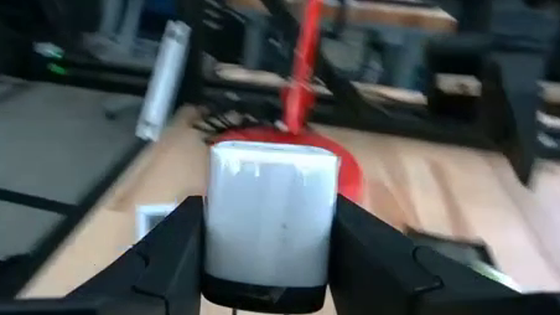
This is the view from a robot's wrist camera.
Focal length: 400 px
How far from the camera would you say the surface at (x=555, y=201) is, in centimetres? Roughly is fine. The surface at (x=555, y=201) sits about 43cm away.
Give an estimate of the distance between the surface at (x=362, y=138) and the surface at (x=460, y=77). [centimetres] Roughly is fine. About 25cm, straight-line.
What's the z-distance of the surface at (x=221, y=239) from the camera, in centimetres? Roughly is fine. It's about 9cm away.
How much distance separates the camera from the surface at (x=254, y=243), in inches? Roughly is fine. The surface at (x=254, y=243) sits about 4in away.
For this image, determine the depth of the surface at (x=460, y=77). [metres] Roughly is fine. 0.26m or so.
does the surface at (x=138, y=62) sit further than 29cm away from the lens Yep
